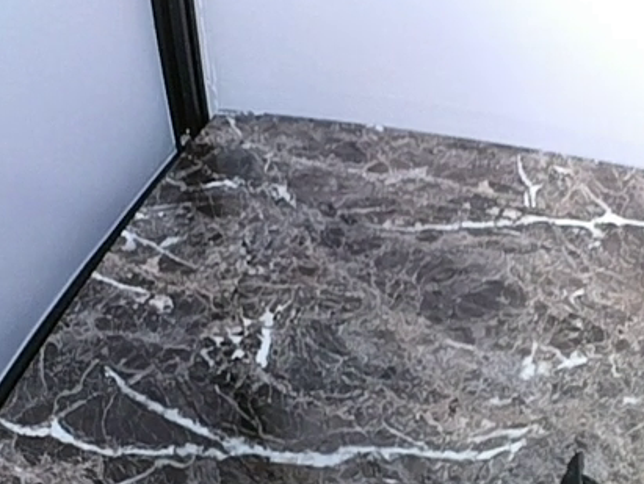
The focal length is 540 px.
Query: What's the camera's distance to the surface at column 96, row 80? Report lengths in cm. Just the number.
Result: 38.1
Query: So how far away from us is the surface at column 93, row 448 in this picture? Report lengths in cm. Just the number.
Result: 24.5
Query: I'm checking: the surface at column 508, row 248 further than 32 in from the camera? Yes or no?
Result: No.
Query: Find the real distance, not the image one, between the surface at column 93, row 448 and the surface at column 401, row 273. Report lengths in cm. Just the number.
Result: 21.0
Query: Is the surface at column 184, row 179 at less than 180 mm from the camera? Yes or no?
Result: No.
